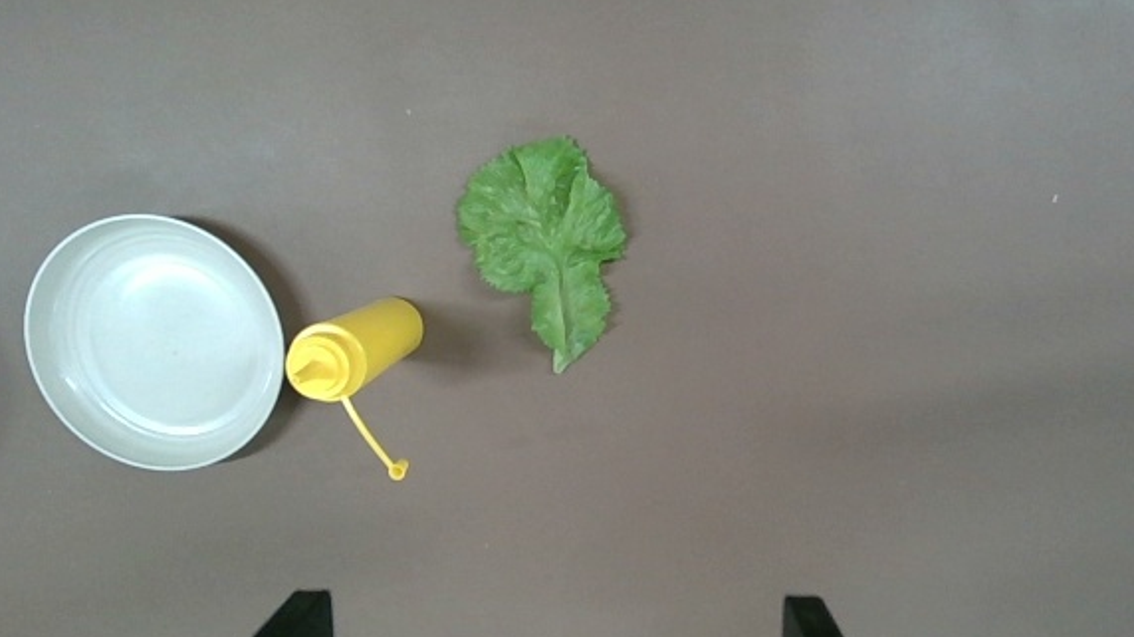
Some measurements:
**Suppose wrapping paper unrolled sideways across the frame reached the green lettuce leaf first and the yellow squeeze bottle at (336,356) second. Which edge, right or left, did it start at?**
right

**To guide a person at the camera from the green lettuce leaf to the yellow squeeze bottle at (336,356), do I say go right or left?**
left

